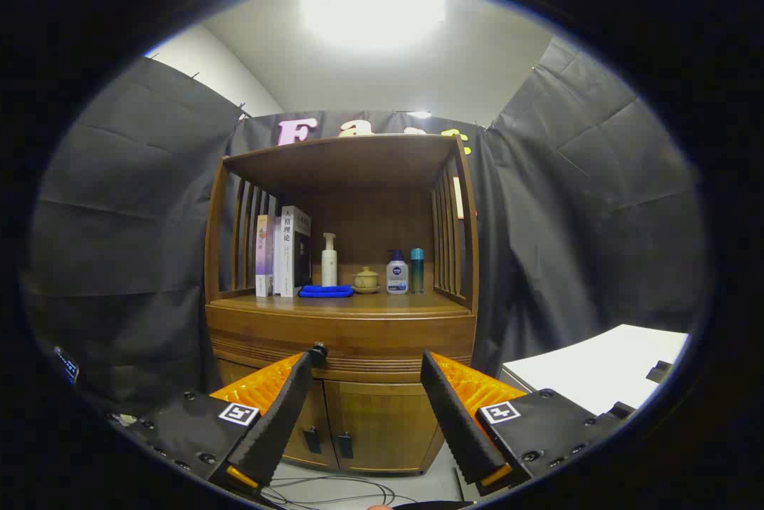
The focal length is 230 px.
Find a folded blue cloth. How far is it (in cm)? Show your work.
Position in the image: (326, 292)
Endpoints: (298, 292), (352, 291)
Span in pixels = sqrt((352 - 298)^2 + (292 - 291)^2) = 54 px
True span: about 14.3 cm
Distance from the camera = focal length * true span / span in pixels = 230 * 14.3 / 54 = 60.9 cm
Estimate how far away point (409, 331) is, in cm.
38.2
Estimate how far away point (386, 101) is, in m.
2.20
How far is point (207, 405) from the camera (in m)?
0.06
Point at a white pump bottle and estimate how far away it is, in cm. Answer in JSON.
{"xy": [330, 262], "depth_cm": 65.7}
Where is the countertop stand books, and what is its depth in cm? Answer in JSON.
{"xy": [283, 253], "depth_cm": 58.3}
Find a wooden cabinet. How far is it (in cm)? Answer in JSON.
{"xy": [343, 333], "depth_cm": 39.2}
